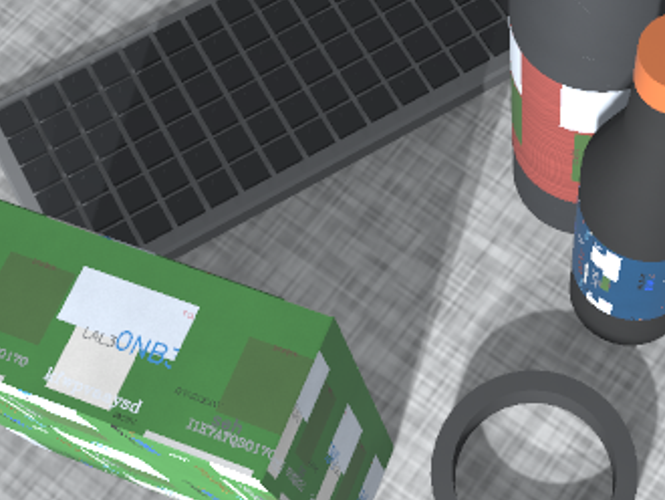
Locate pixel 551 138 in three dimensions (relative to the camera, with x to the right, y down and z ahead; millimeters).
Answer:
(97, -50, 527)

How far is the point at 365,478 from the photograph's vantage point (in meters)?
0.543

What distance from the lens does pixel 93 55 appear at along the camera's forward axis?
0.680 meters

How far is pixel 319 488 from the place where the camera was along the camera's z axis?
46.4 cm

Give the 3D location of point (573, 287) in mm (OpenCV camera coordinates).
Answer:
(117, 18, 578)

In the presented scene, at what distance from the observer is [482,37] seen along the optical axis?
0.646 m

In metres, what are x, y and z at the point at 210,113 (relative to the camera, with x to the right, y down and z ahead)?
(-0.064, -0.072, 0.652)

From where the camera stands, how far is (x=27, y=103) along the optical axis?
67.4 centimetres

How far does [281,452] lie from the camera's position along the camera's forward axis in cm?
39.7

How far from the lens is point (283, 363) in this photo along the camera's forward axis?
39.9cm

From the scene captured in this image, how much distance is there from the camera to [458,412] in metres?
0.564

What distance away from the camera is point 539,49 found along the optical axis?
468 mm
